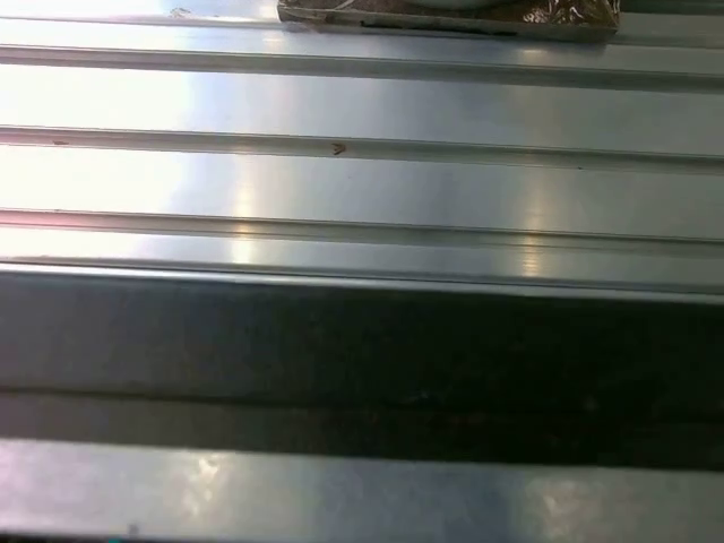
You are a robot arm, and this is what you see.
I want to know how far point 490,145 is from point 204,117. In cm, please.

13.6 centimeters.

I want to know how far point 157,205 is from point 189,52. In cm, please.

7.6 centimeters.

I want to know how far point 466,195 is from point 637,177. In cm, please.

8.1 centimeters.

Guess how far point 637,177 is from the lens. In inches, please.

8.2 inches.

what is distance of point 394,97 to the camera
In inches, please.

8.4 inches.

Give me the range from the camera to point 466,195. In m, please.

0.207 meters.

